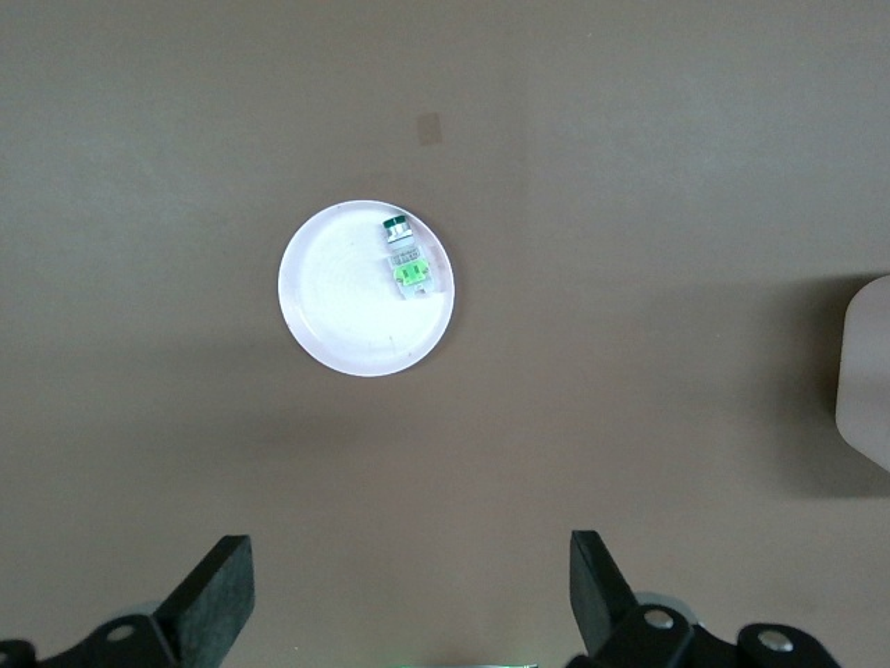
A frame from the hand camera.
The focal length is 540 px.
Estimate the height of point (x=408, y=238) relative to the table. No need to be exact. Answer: roughly 2 centimeters
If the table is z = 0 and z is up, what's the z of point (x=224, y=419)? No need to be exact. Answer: roughly 0 centimeters
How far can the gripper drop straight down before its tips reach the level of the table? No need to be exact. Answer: roughly 43 centimeters
